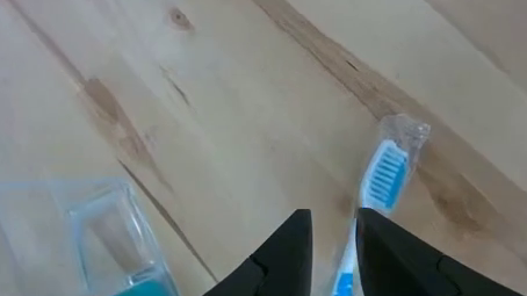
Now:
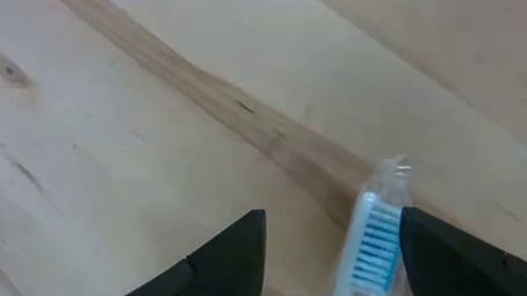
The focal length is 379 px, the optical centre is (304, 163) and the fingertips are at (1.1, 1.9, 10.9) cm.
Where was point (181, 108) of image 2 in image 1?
[304, 61]
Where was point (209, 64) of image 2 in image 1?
[330, 31]
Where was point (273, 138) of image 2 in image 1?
[369, 90]
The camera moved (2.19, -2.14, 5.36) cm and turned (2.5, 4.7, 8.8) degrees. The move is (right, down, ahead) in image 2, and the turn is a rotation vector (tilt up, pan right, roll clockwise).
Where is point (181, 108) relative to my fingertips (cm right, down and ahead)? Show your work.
Same point in image 1: (304, 61)
Lens distortion: small
Corrected for the turn = (304, 61) rotated by (-2.5, -4.7, -8.8) degrees = (259, 82)
Parallax in x = 259 - 181 = 78 px
Pixels from centre = 259 - 304 = -45 px
Depth = (focal length * move right - pixels from centre * move ahead) / parallax = (379 * 2.19 - (-45) * 5.36) / 78 = (830.01 - (-241.2)) / 78 = 1071.21 / 78 = 13.7 cm
Right of the camera = (x - centre x) * depth / focal length = (181 - 304) * 13.7 / 379 = -4.4 cm
Down from the camera = (y - centre y) * depth / focal length = (108 - 163) * 13.7 / 379 = -2.0 cm
Offset = (right, down, depth) - fingertips = (-4.4, -2.0, 13.7) - (1.1, 1.9, 10.9) = (-5.5, -3.9, 2.8) cm
Between the fingers? no
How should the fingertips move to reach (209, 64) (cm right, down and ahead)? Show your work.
Same point in image 1: (330, 31)
Lens distortion: small
Corrected for the turn = (330, 31) rotated by (-2.5, -4.7, -8.8) degrees = (280, 49)
Parallax in x = 280 - 209 = 71 px
Pixels from centre = 280 - 304 = -24 px
Depth = (focal length * move right - pixels from centre * move ahead) / parallax = (379 * 2.19 - (-24) * 5.36) / 71 = (830.01 - (-128.64)) / 71 = 958.65 / 71 = 13.5 cm
Right of the camera = (x - centre x) * depth / focal length = (209 - 304) * 13.5 / 379 = -3.4 cm
Down from the camera = (y - centre y) * depth / focal length = (64 - 163) * 13.5 / 379 = -3.5 cm
Offset = (right, down, depth) - fingertips = (-3.4, -3.5, 13.5) - (1.1, 1.9, 10.9) = (-4.5, -5.4, 2.6) cm
Between the fingers? no
